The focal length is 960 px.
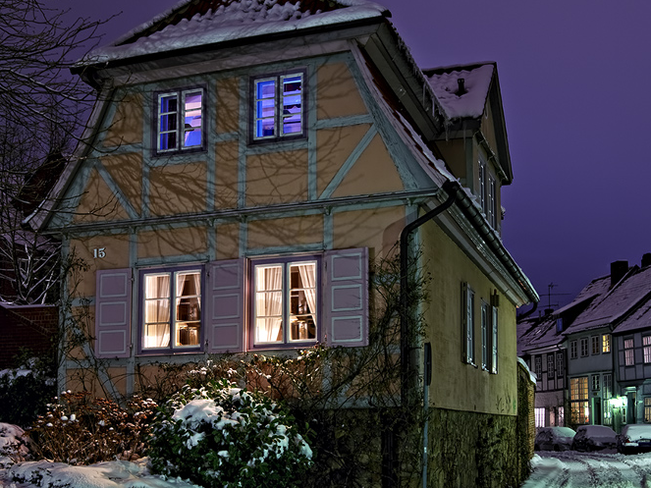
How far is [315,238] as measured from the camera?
1337cm

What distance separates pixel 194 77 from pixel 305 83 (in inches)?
71.0

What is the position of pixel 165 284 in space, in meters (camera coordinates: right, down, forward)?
(-2.41, 0.61, 14.33)

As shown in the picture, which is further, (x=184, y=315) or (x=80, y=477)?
(x=184, y=315)

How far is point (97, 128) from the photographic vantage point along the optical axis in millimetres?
14625

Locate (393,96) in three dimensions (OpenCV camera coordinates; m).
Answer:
(1.01, -2.20, 14.31)

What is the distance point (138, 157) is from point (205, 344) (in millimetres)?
3098

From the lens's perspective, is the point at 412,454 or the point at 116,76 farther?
the point at 116,76

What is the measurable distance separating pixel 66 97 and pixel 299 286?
15.5ft

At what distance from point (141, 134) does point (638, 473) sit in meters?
17.7

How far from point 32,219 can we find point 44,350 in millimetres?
6616

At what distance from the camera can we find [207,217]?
45.6 ft

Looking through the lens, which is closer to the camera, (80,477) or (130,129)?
(80,477)

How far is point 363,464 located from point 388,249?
9.35 ft

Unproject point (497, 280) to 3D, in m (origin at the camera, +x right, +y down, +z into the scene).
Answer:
(3.45, 0.73, 19.32)

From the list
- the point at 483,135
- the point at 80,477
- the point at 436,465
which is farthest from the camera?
the point at 483,135

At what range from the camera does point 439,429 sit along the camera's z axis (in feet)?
43.9

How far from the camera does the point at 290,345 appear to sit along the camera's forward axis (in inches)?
516

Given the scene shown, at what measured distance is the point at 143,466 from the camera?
38.6 ft

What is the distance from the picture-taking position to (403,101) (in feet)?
51.0

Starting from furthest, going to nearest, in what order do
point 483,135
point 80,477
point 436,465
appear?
point 483,135, point 436,465, point 80,477

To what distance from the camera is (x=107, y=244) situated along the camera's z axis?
48.0 feet

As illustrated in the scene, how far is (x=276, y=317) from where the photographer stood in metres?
13.5
